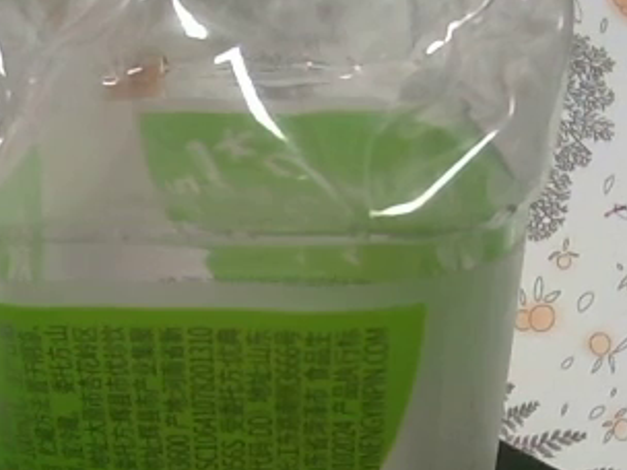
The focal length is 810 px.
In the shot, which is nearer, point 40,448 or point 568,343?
point 40,448

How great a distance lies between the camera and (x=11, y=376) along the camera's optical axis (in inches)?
2.60

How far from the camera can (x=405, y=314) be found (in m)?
0.063

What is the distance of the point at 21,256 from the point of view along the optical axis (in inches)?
2.42

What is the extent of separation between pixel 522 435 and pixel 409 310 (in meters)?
0.292

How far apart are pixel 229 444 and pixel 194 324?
0.011 metres

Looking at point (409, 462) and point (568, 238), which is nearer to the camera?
point (409, 462)

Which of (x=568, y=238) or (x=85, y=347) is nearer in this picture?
(x=85, y=347)

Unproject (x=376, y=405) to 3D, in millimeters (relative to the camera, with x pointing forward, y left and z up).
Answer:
(65, -5, -14)

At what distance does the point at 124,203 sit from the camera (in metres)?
0.060

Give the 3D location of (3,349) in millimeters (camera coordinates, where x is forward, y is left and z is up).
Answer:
(65, 26, -10)

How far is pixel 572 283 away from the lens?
337mm

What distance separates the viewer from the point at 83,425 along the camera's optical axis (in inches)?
2.61

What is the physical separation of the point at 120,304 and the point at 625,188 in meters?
0.309

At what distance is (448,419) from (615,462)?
0.283 metres

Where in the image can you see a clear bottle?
(225,409)

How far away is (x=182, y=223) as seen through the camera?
0.060 metres

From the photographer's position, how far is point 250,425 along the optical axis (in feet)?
0.214
